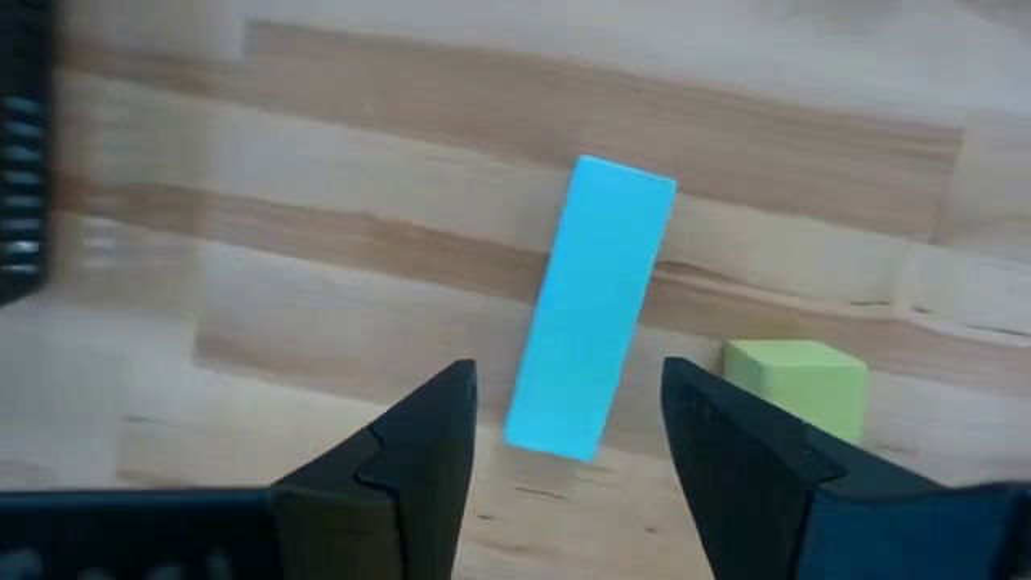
Measured across, the teal bar comes to 0.03 meters.
Lengthwise, the teal bar comes in at around 0.09 meters.
As the crow flies, the green cube at column 793, row 387 to the teal bar at column 588, row 329 is 0.06 meters.
